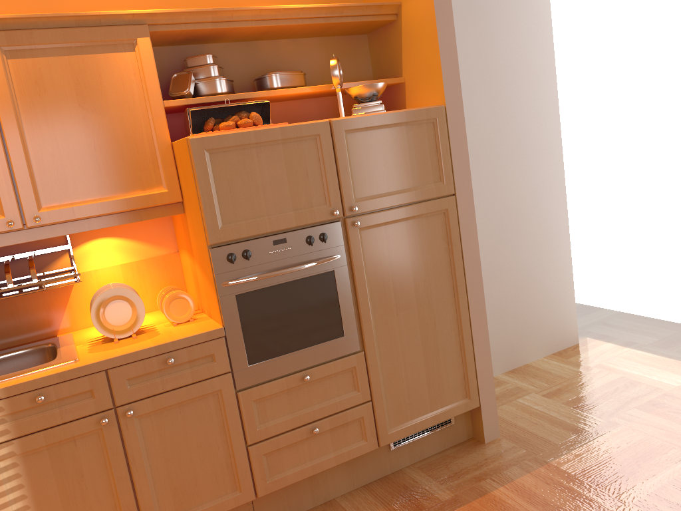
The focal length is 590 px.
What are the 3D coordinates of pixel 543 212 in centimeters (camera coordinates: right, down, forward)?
(133, -28, 386)

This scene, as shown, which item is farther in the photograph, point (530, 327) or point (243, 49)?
point (530, 327)

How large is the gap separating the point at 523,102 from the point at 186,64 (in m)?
2.13

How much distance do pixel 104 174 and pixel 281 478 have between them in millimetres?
1447

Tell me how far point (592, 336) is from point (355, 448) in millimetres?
2356

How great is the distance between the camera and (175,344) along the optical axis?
2.24m

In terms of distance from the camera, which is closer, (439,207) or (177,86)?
(177,86)

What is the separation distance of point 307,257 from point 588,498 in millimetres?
1543

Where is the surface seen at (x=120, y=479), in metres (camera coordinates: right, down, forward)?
(-0.82, 0.83, 2.19)

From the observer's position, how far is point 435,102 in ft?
9.09

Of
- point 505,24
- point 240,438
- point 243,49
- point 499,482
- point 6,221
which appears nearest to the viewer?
point 6,221

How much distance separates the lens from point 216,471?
237cm

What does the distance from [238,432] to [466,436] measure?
1.28 m

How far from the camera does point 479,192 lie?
11.8 ft

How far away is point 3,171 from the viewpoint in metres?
2.17

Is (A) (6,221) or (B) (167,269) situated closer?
(A) (6,221)

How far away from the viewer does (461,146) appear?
9.09 ft

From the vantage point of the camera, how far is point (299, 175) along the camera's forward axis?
2.42 metres

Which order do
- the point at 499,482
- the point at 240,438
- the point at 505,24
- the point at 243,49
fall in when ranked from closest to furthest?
the point at 240,438 < the point at 499,482 < the point at 243,49 < the point at 505,24

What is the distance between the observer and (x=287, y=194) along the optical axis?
2.41 metres

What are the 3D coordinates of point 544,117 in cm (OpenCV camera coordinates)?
(131, -89, 379)

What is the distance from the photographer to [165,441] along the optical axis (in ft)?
7.44

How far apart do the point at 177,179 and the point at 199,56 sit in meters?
0.58
